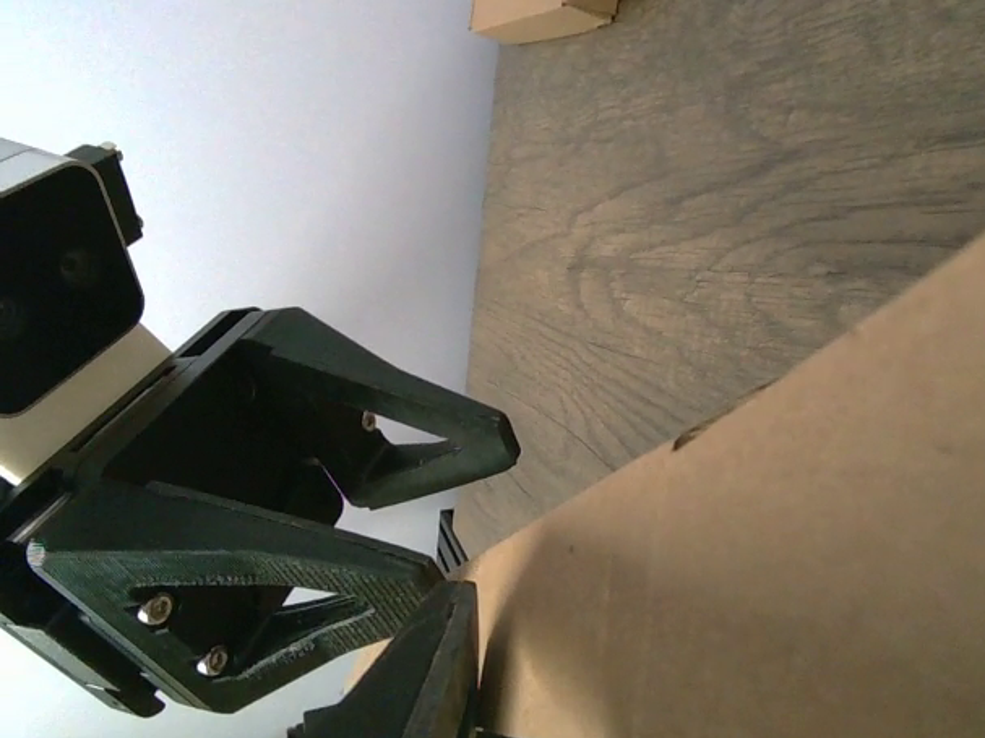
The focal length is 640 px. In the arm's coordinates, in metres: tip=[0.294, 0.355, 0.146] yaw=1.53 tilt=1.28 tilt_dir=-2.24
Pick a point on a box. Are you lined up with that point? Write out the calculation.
Box: pixel (539, 28)
Going straight down, the gripper lands at: (526, 617)
Offset right in the picture ≈ -0.244 m, ignoring height (the point only appears right of the landing spot because of the viewpoint)
Offset up in the picture ≈ 0.313 m
Picture right, in the arm's axes = (cos(yaw), sin(yaw)) = (cos(1.53), sin(1.53)) = (0.041, 0.999)
Picture up, in the arm's axes = (-sin(yaw), cos(yaw)) = (-0.999, 0.041)
Move = offset right × picture right + offset up × picture up = -0.244 × (0.041, 0.999) + 0.313 × (-0.999, 0.041) = (-0.323, -0.231) m
Target = tip + move = (0.294, 0.355) + (-0.323, -0.231) = (-0.029, 0.124) m
Distance to move = √((-0.323)² + (-0.231)²) = 0.397 m
Lined up (within 0.02 m)? 0.397 ≥ 0.02, so no
